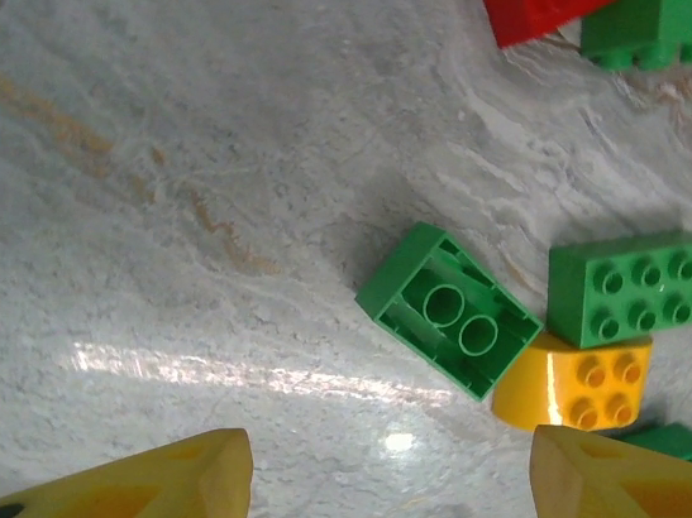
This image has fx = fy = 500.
Operator: Quick one: gripper-relative move to the green lego at (x=430, y=293), all three components? A rough figure will do. Answer in a sentence.
Robot: The fingertips will meet the green lego at (x=430, y=293) after a gripper-frame move of 1 centimeter to the right, 0 centimeters up and 6 centimeters forward.
Operator: Sideways adjustment for the curved yellow brick at (x=559, y=384)? A rough figure will do. Answer in a sentence.
Robot: Laterally, the curved yellow brick at (x=559, y=384) lies away from the gripper tips by 6 centimeters to the right.
Operator: Along the gripper's pointing direction, would the curved yellow brick at (x=559, y=384) lie beyond a 10 centimeters advance? True or false?
Robot: False
